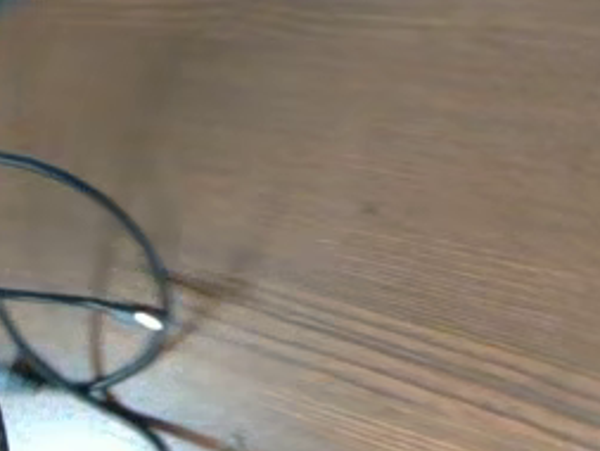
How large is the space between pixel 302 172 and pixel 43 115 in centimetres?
19.9

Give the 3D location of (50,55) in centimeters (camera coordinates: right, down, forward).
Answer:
(-16.3, -11.2, 50.3)

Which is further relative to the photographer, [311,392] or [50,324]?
[50,324]

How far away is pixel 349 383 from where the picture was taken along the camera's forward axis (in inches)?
15.02

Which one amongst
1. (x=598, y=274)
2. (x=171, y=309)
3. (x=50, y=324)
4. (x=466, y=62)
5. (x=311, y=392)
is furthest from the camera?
(x=50, y=324)

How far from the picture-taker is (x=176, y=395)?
43.1 centimetres

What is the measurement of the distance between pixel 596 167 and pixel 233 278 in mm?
194

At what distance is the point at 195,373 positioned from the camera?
0.43m

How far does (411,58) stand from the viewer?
0.38 meters

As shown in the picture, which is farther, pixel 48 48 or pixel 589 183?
pixel 48 48

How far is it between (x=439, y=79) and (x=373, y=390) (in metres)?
0.15

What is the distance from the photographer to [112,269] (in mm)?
461

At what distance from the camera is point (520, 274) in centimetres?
34.5

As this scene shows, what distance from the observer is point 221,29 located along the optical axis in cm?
43.7

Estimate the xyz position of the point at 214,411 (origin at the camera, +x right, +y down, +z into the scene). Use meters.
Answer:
(-0.044, 0.097, 0.418)

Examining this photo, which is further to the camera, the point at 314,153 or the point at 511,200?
the point at 314,153

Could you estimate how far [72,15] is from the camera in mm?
498

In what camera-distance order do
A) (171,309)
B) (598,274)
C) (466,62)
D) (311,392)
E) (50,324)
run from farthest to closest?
(50,324) → (171,309) → (311,392) → (466,62) → (598,274)

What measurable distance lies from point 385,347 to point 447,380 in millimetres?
34

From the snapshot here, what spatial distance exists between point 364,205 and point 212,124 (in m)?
0.11

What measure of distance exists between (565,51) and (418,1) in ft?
0.26

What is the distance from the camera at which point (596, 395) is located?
325 mm

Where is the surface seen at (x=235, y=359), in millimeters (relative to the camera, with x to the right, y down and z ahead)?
(-33, 70, 414)
